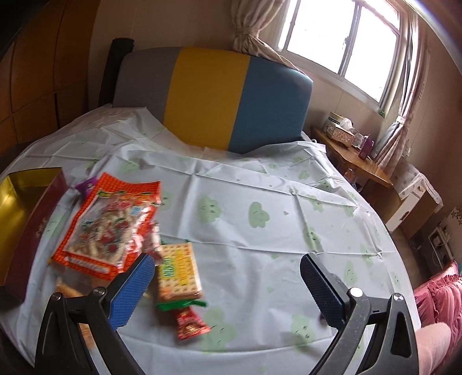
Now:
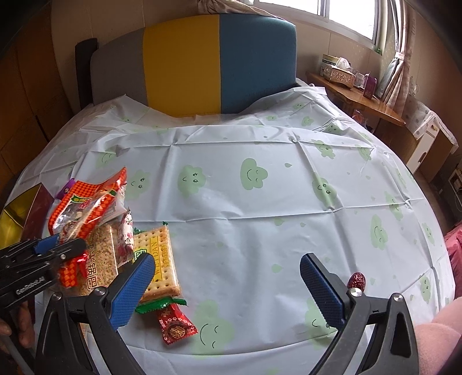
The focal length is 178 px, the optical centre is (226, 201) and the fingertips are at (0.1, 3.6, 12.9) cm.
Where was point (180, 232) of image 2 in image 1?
[197, 250]
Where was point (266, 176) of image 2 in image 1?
[268, 219]
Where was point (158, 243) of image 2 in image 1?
[183, 255]
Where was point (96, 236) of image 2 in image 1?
[123, 239]
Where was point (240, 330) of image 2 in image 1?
[240, 333]
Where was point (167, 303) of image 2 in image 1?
[187, 304]
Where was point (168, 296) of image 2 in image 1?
[191, 299]
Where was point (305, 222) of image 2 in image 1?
[294, 259]
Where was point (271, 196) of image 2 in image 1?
[270, 235]
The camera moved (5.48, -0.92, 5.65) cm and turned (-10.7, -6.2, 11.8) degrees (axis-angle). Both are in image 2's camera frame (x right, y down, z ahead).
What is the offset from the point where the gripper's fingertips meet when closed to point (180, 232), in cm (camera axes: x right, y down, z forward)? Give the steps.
In image 1: (197, 250)
Lens distortion: small
Corrected for the turn = (197, 250) rotated by (10.7, 6.2, -11.8) degrees = (224, 218)
Shift in x = 224 - 180 = 44 px
Pixels from centre = 224 - 226 = -2 px
Depth = (focal length * move right - pixels from centre * move ahead) / shift = (178 * 5.48 - (-2) * 5.65) / 44 = (975.44 - (-11.3)) / 44 = 986.74 / 44 = 22.4 cm
Right of the camera ≈ -6.1 cm
Down from the camera ≈ 4.1 cm
Offset = (right, down, depth) - fingertips = (-6.1, 4.1, 22.4) - (0.1, 3.6, 12.9) = (-6.2, 0.5, 9.5) cm
Between the fingers? no
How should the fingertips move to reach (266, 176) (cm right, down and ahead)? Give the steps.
In image 1: (268, 219)
Lens distortion: small
Corrected for the turn = (268, 219) rotated by (10.7, 6.2, -11.8) degrees = (288, 175)
Shift in x = 288 - 266 = 22 px
Pixels from centre = 288 - 226 = 62 px
Depth = (focal length * move right - pixels from centre * move ahead) / shift = (178 * 5.48 - 62 * 5.65) / 22 = (975.44 - 350.3) / 22 = 625.14 / 22 = 28.4 cm
Right of the camera ≈ 6.6 cm
Down from the camera ≈ -4.1 cm
Offset = (right, down, depth) - fingertips = (6.6, -4.1, 28.4) - (0.1, 3.6, 12.9) = (6.5, -7.7, 15.5) cm
Between the fingers? no
